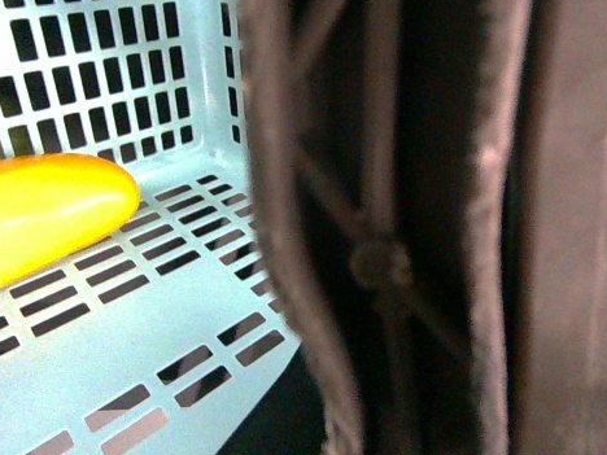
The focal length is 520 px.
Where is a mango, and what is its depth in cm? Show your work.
Location: (34, 221)
Endpoints: (35, 155), (52, 263)
Apparent size = √((52 - 35)² + (263 - 155)²) = 109 px
Actual size ≈ 5.5 cm
Depth = focal length × actual size / apparent size = 520 × 5.5 / 109 = 26.2 cm
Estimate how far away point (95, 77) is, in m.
0.291
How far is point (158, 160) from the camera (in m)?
0.339
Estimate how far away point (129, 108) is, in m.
0.313
